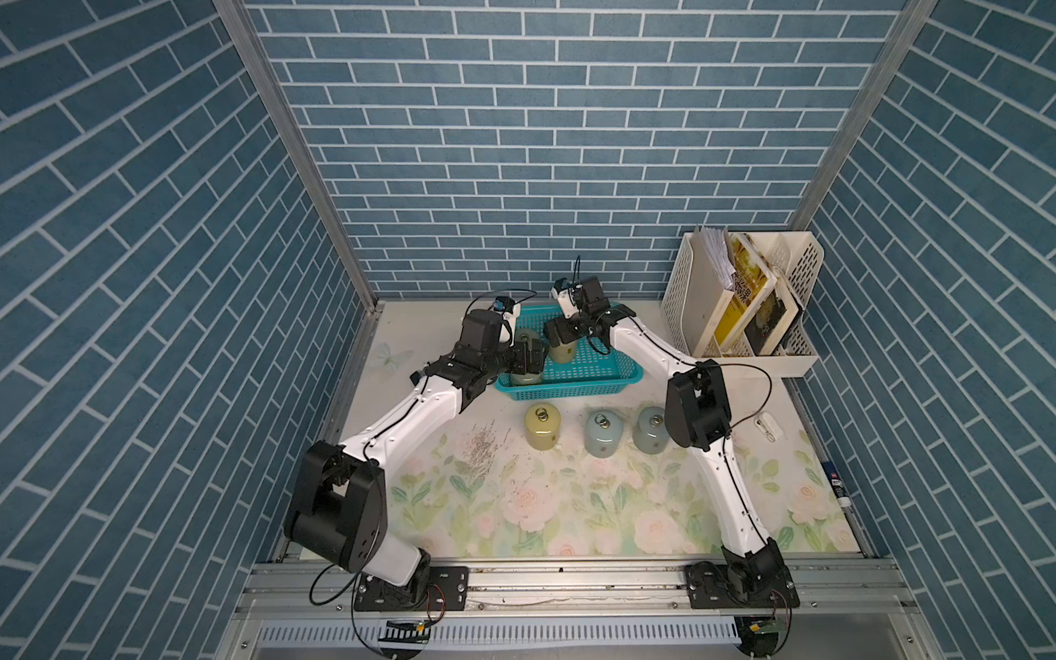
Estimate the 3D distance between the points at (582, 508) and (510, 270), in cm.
68.1
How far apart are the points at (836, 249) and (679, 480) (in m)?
0.648
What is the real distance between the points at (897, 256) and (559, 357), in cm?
74.5
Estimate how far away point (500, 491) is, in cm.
86.9
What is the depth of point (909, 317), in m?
0.753
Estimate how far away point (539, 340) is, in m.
0.771
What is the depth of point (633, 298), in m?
1.267
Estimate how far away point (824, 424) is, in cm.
98.3
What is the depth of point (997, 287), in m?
0.601
